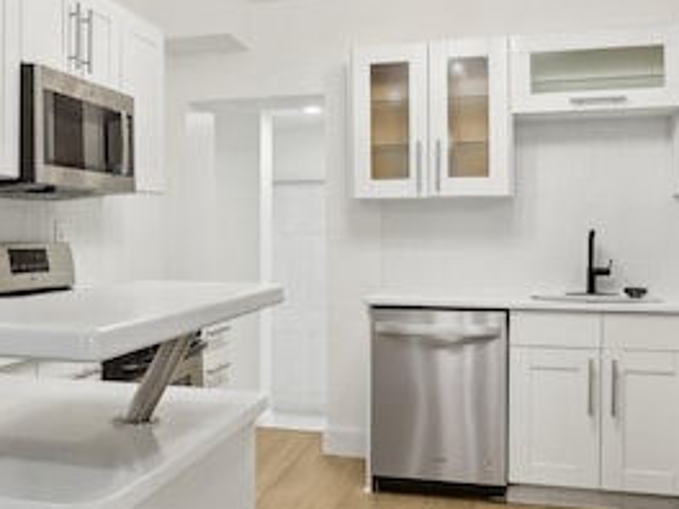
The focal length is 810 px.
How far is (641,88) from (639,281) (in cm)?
98

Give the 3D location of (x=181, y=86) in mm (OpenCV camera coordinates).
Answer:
(-983, -1033, 4869)

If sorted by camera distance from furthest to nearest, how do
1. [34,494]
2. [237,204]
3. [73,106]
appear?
[237,204] → [73,106] → [34,494]

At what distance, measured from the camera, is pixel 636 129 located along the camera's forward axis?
14.5 feet

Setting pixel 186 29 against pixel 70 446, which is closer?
pixel 70 446

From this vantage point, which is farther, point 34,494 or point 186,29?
point 186,29

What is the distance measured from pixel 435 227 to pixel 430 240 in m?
0.08

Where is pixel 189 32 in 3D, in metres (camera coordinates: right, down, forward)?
(-0.86, -1.25, 4.48)

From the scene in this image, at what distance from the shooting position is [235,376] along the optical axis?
558 centimetres

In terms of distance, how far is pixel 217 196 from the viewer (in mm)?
5690

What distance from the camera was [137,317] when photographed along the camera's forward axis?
2.81 feet

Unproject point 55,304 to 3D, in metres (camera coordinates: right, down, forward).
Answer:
(-0.36, 0.06, 0.98)

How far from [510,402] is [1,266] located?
2.37 meters

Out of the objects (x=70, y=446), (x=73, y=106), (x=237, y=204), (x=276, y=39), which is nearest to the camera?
(x=70, y=446)

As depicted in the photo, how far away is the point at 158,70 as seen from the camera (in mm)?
3832

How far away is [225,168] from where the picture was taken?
5.75m

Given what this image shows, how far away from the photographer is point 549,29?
4438 millimetres

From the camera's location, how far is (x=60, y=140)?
279 centimetres

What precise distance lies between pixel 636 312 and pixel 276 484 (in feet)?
6.21

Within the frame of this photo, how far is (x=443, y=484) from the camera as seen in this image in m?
3.97

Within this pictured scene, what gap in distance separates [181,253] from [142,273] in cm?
57

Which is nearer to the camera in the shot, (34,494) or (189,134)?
(34,494)

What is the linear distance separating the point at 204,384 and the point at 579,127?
2381mm
